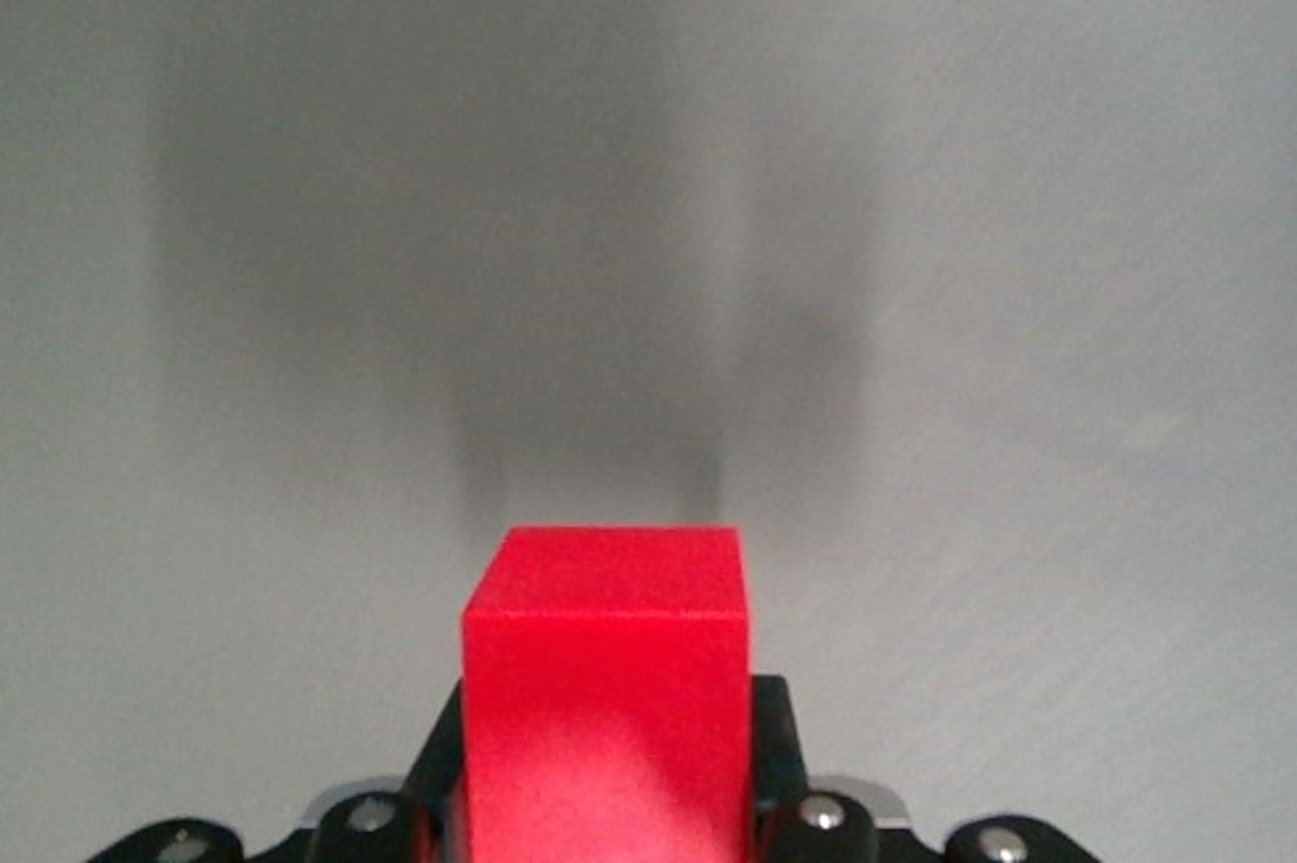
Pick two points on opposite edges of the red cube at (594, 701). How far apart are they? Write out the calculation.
True size ~ 3.6 cm
Edge pixels: (464, 701), (750, 701)
Size in pixels = 750 - 464 = 286 px
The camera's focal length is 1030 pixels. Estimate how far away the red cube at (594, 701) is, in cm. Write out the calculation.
Distance = focal length * true size / size in pixels = 1030 * 3.6 / 286 = 13.0 cm
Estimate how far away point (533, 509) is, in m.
0.22
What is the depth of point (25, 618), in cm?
22.9
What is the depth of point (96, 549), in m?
0.23
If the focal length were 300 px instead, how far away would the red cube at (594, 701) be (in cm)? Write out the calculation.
Distance = focal length * true size / size in pixels = 300 * 3.6 / 286 = 3.8 cm
